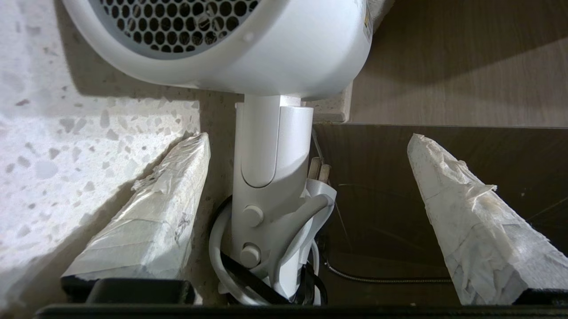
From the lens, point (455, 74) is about 280 mm away.
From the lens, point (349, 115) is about 293 mm away.
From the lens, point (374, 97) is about 293 mm away.
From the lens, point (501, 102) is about 258 mm away.
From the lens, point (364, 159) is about 357 mm away.
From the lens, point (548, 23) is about 272 mm away.
